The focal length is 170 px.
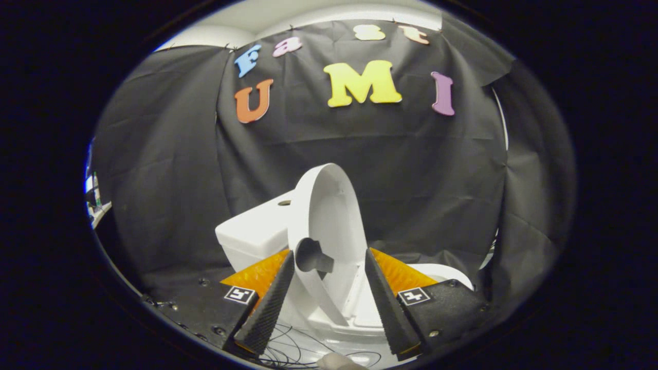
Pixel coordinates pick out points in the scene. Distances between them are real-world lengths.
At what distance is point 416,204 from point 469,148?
1.755 feet

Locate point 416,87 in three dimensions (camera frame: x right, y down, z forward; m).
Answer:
(0.464, -0.640, 0.670)

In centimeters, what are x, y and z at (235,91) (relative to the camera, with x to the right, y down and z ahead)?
(-72.3, -81.2, 84.6)

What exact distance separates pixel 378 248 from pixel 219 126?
1.589 m

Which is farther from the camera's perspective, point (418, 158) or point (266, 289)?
point (418, 158)

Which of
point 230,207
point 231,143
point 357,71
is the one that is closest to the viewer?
point 357,71

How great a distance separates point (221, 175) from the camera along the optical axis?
1016 mm

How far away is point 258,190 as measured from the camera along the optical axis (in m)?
1.097

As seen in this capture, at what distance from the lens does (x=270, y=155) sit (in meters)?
1.020

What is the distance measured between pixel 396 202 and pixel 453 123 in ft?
2.197

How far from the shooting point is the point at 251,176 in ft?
3.448

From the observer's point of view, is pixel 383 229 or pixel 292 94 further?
pixel 383 229

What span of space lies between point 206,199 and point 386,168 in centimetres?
121.0

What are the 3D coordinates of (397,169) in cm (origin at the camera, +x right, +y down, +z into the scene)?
(36.6, -11.8, 89.6)

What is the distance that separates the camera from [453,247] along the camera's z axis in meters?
0.861

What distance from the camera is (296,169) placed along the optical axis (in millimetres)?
1020

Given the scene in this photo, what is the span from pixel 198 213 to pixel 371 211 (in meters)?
1.179

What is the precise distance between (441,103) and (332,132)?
685 mm

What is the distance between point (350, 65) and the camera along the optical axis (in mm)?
692

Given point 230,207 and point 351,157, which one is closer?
point 351,157

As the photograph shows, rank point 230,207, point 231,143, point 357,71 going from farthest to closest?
point 230,207
point 231,143
point 357,71

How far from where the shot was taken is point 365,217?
1.043 meters

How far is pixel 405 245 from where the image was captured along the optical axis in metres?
1.052
